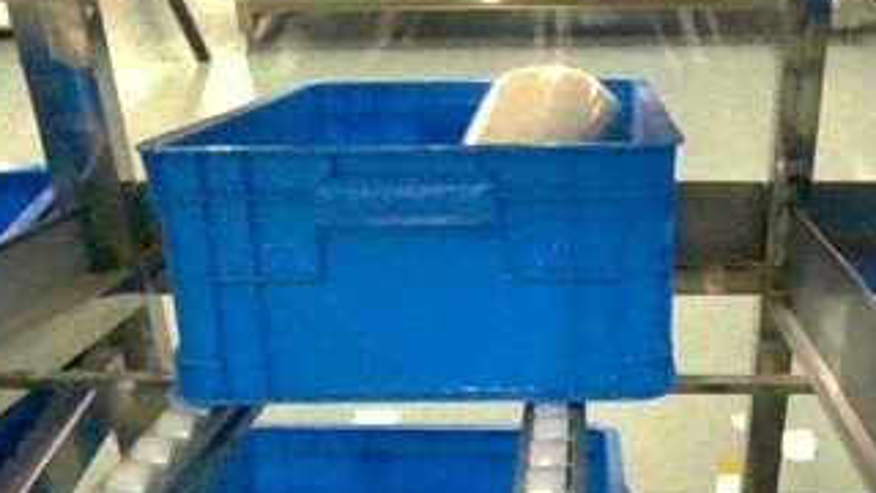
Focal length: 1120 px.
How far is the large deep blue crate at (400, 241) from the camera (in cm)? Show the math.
True size: about 29.9 cm
Edge pixels: (167, 245), (670, 238)
Size in pixels = sqrt((670 - 167)^2 + (245 - 238)^2) = 503 px
Depth = focal length * true size / size in pixels = 1120 * 29.9 / 503 = 66.6 cm
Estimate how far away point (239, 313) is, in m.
0.67
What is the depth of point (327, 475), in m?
1.24
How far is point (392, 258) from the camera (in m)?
0.66
